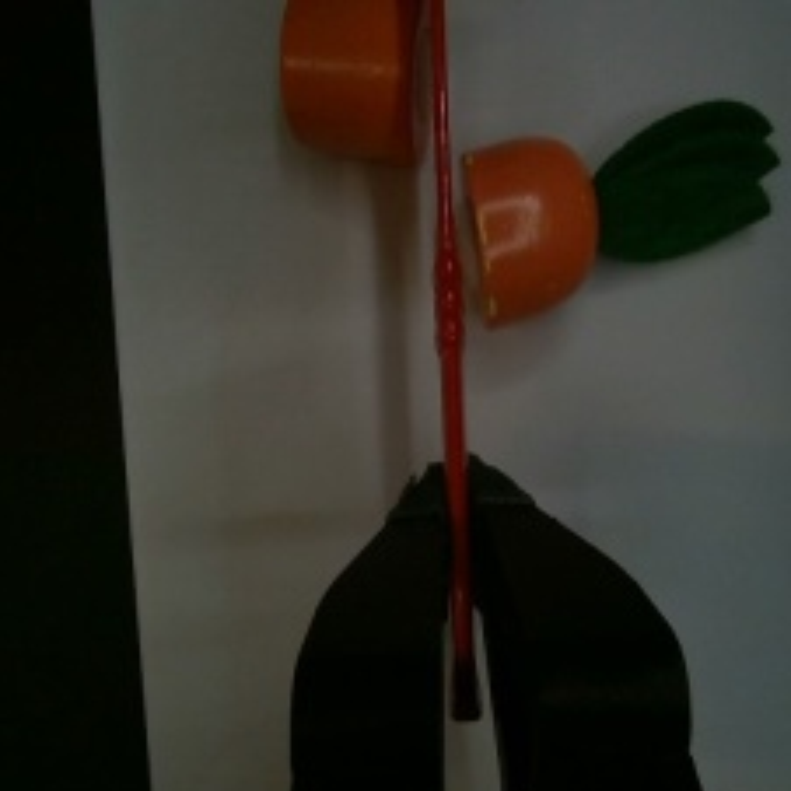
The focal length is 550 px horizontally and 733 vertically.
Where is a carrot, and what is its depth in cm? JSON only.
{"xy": [348, 75], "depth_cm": 14.9}
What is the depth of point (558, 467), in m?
0.181
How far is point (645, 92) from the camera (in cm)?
17.7
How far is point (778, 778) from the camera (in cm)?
17.6
